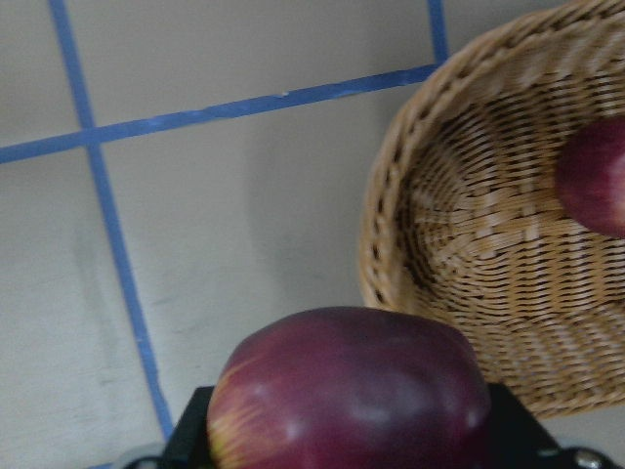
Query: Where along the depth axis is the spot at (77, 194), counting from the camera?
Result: 30 cm
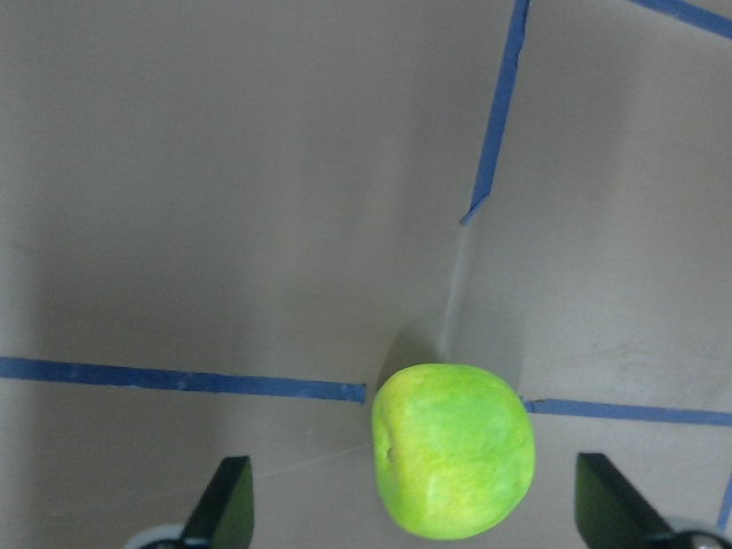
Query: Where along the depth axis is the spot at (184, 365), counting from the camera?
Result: 26 cm
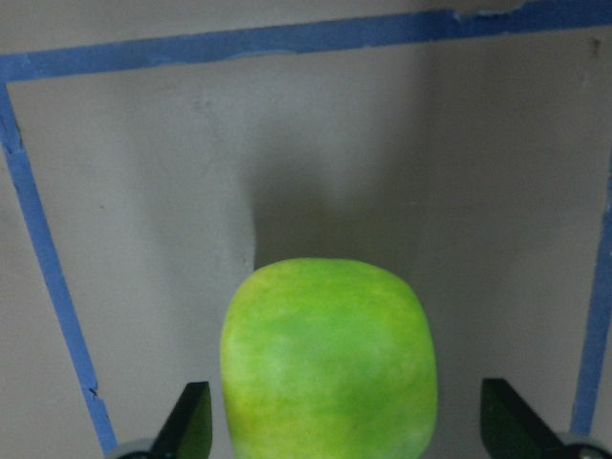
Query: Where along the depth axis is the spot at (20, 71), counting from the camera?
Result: 17 cm
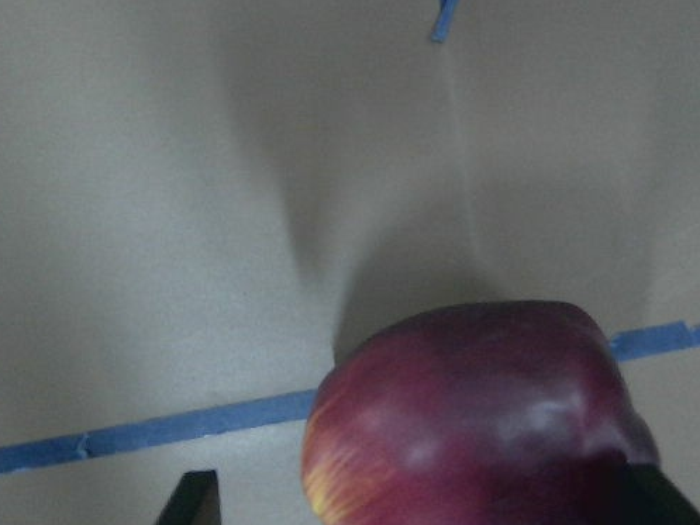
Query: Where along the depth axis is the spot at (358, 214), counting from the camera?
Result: 18 cm
